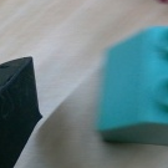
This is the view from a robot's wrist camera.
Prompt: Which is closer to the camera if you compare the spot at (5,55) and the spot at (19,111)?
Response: The spot at (19,111).

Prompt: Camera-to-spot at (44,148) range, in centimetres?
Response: 10.5cm.

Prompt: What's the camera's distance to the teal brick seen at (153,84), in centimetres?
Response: 8.1cm.

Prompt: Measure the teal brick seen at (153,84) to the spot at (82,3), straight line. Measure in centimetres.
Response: 6.6cm.

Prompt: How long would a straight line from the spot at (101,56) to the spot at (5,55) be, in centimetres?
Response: 4.2cm.

